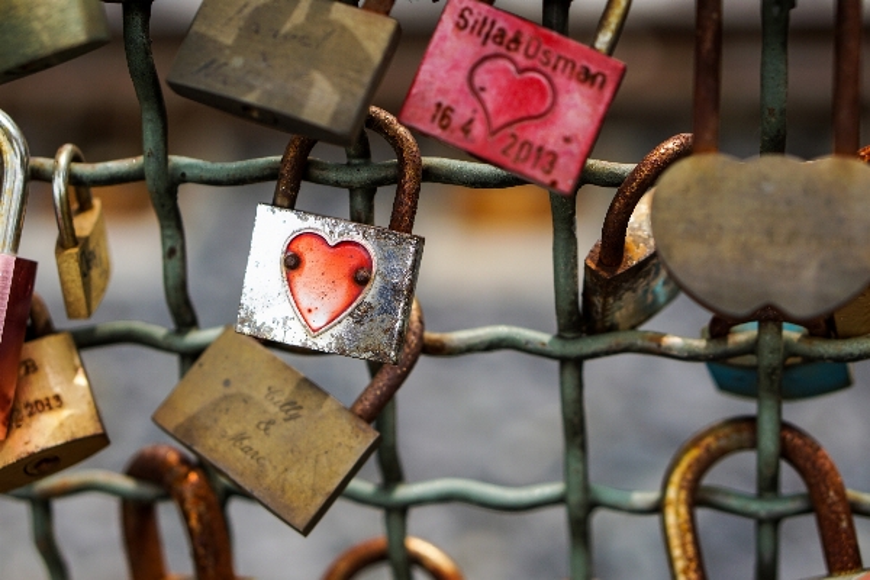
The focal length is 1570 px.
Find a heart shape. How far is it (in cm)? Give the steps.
Pixel: (325, 277)
Opposite edges: (322, 331), (325, 238)
Span in the image = sqrt((325 - 322)^2 + (331 - 238)^2) = 93 px
Physical span: about 2.1 cm
Depth = focal length * physical span / span in the image = 1570 * 2.1 / 93 = 35.5 cm
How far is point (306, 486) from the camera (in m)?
0.367
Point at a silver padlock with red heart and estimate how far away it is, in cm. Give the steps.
Pixel: (335, 264)
Opposite edges: (297, 345), (396, 122)
Span in the image = sqrt((396 - 297)^2 + (345 - 122)^2) = 244 px
Physical span: about 5.5 cm
Depth = focal length * physical span / span in the image = 1570 * 5.5 / 244 = 35.4 cm
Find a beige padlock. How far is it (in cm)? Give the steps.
Pixel: (79, 241)
Opposite edges: (67, 144), (89, 316)
Span in the image = sqrt((89 - 67)^2 + (316 - 144)^2) = 173 px
Physical span: about 4.4 cm
Depth = focal length * physical span / span in the image = 1570 * 4.4 / 173 = 39.9 cm
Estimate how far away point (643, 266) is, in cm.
37.7
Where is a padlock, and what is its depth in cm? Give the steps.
Pixel: (279, 422)
Opposite edges: (154, 416), (377, 434)
Span in the image = sqrt((377 - 154)^2 + (434 - 416)^2) = 224 px
Physical span: about 5.3 cm
Depth = focal length * physical span / span in the image = 1570 * 5.3 / 224 = 37.1 cm
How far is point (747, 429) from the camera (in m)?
0.392
